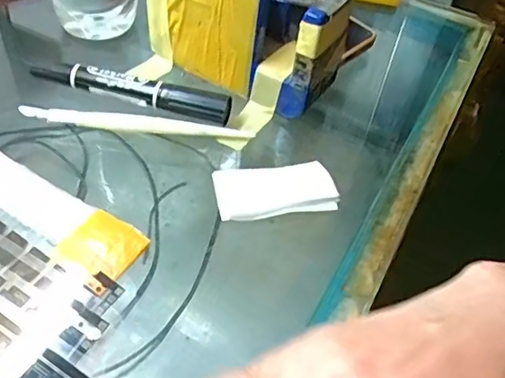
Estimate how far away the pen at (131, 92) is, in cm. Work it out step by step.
Edge pixels: (30, 66), (230, 116)
Physical size across the view ≈ 13.8 cm
Size in the image = sqrt((230 - 30)^2 + (116 - 66)^2) = 206 px
Focal length ≈ 540 px
Depth = focal length * physical size / size in the image = 540 * 13.8 / 206 = 36.2 cm
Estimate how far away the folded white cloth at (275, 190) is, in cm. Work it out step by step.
Edge pixels: (215, 197), (335, 186)
Physical size across the view ≈ 7.1 cm
Size in the image = sqrt((335 - 215)^2 + (197 - 186)^2) = 121 px
Depth = focal length * physical size / size in the image = 540 * 7.1 / 121 = 31.7 cm
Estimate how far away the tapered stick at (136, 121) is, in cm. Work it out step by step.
Edge pixels: (21, 114), (255, 133)
Physical size across the view ≈ 15.2 cm
Size in the image = sqrt((255 - 21)^2 + (133 - 114)^2) = 235 px
Depth = focal length * physical size / size in the image = 540 * 15.2 / 235 = 34.9 cm
